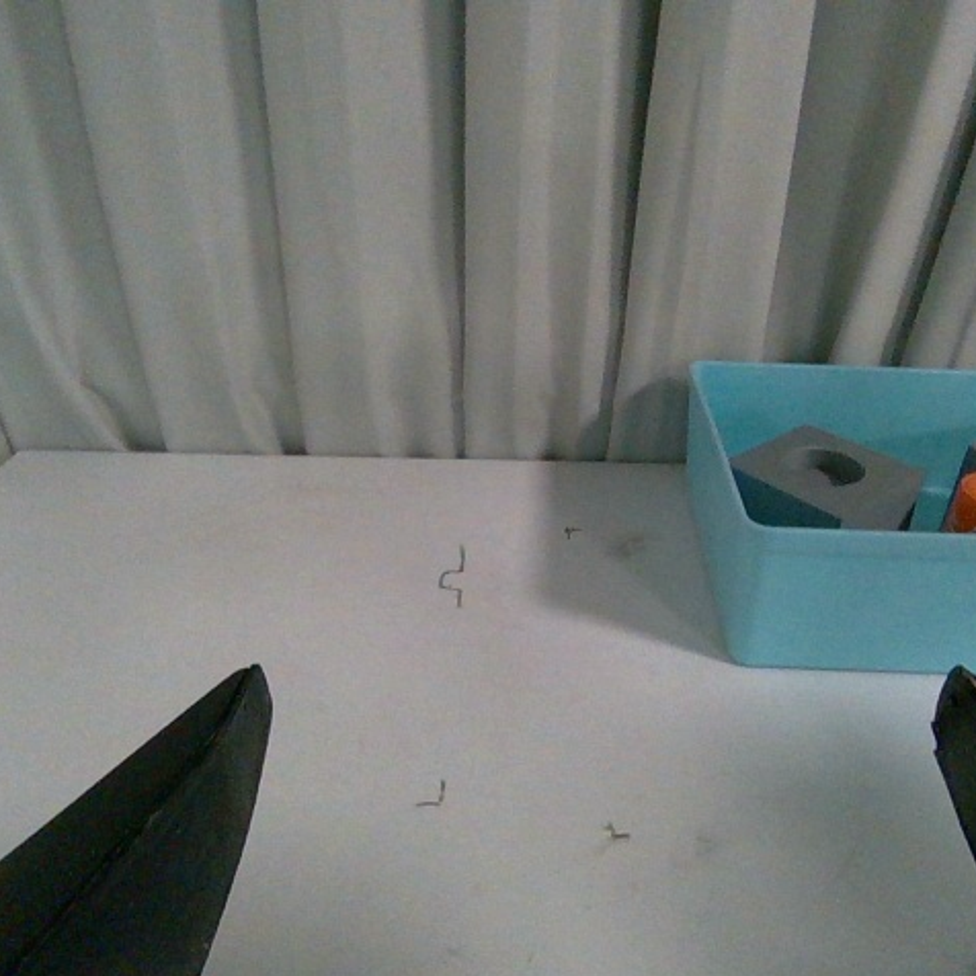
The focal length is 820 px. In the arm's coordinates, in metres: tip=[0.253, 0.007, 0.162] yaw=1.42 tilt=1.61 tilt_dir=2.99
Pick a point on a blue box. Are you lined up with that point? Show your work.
Blue box: at (919, 599)
Spot straight below the gripper: below the image
Error right in the image ≈ 0.219 m
Error up in the image ≈ 0.286 m
Image right, in the arm's axes = (cos(yaw), sin(yaw)) = (cos(1.42), sin(1.42)) = (0.150, 0.989)
Image up, in the arm's axes = (-sin(yaw), cos(yaw)) = (-0.989, 0.150)
Move = error right × image right + error up × image up = 0.219 × (0.150, 0.989) + 0.286 × (-0.989, 0.150) = (-0.250, 0.259) m
New position = tip + move = (0.253, 0.007) + (-0.250, 0.259) = (0.003, 0.266) m
Length of the move = √((-0.250)² + 0.259²) = 0.360 m
Lined up (within 0.02 m)? 0.360 ≥ 0.02, so no
